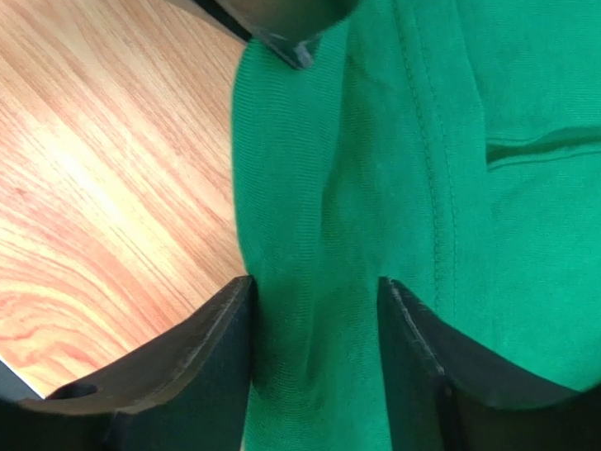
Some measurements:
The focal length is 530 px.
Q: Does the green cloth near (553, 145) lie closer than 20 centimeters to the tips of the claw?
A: yes
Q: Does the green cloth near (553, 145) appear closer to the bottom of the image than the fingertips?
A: no
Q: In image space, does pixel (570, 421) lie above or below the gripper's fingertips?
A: below
